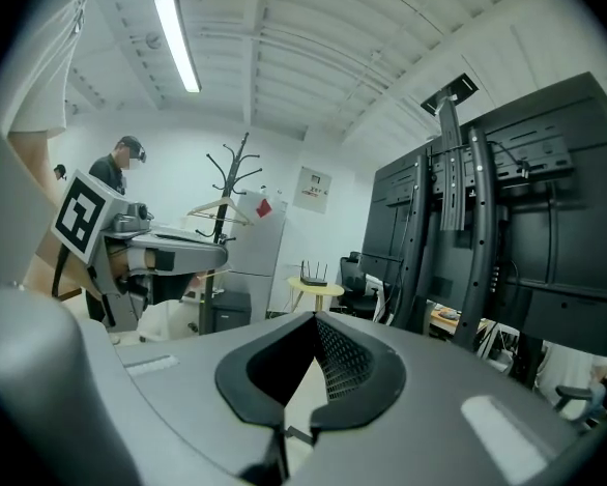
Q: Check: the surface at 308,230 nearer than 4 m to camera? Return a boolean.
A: True
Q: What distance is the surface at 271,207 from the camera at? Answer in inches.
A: 63.2 in
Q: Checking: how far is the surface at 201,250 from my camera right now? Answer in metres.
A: 0.148 m
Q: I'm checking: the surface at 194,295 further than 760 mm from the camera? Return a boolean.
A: True
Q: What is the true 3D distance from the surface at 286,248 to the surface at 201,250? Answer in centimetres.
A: 190.0 cm
